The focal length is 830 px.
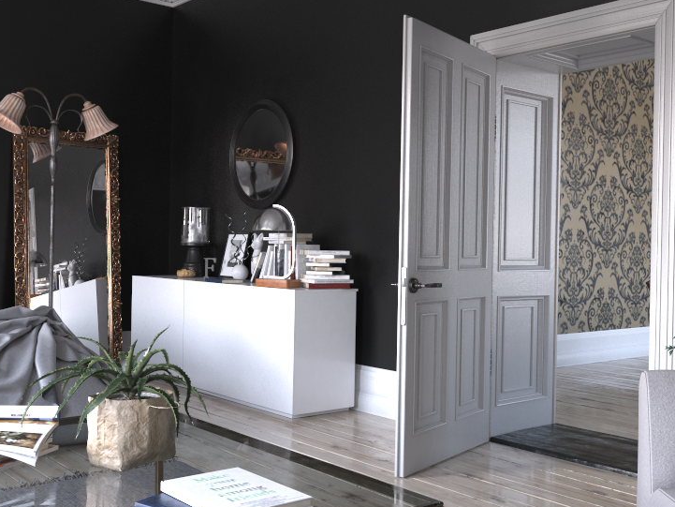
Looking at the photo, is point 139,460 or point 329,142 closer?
point 139,460

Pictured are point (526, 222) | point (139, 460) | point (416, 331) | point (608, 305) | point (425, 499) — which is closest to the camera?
point (425, 499)

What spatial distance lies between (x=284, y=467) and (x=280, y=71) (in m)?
4.98

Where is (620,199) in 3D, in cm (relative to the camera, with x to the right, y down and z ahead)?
(312, -60, 923)

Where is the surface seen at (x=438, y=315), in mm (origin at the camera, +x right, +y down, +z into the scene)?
(555, 339, 4579)

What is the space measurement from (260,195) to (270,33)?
136 cm

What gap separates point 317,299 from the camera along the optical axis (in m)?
5.70

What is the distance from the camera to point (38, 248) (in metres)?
7.26

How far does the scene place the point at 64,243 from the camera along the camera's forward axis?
7414mm

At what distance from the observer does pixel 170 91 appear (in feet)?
26.9

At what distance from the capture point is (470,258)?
491 cm

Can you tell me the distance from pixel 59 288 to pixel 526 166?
4.27 meters

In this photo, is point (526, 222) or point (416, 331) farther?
point (526, 222)

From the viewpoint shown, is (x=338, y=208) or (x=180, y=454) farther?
(x=338, y=208)

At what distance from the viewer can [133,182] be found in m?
7.96

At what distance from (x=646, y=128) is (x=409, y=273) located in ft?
20.8

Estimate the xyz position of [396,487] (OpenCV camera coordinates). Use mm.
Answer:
(152, 605, 2156)

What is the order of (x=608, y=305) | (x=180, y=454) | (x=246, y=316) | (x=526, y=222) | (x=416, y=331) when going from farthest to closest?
1. (x=608, y=305)
2. (x=246, y=316)
3. (x=526, y=222)
4. (x=416, y=331)
5. (x=180, y=454)

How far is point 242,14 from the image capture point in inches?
286

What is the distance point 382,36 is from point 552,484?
3.27 metres

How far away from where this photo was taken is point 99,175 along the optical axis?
7.68 meters

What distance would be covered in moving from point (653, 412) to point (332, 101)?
13.5ft

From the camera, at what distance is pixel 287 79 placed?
675cm
